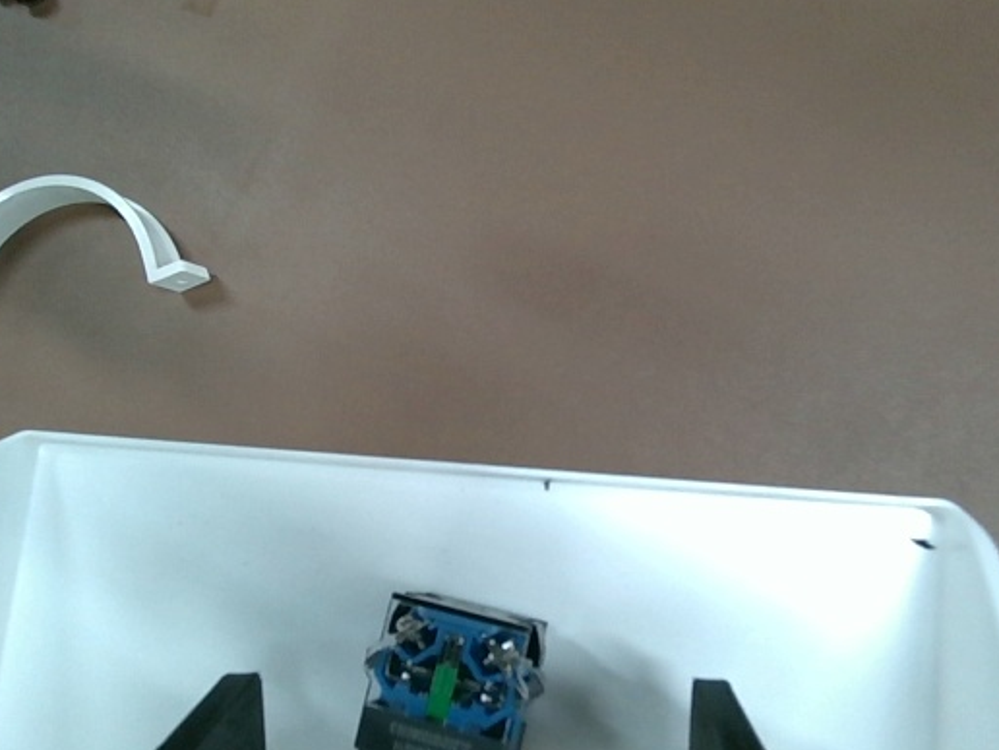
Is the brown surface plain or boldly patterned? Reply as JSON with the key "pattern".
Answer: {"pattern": "plain"}
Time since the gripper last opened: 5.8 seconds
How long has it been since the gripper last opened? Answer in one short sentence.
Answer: It has been 5.8 seconds since the gripper last opened.
left or right for the point at <444, 723>
Answer: Left
In the direction the gripper is pointing, how far off is the point at <444, 723>? Roughly is fine.
Answer: 13 mm
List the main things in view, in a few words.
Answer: White bin, blue and black electrical-looking part, curved white strip, black gripper fingers
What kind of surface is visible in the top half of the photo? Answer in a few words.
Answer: A plain brown surface
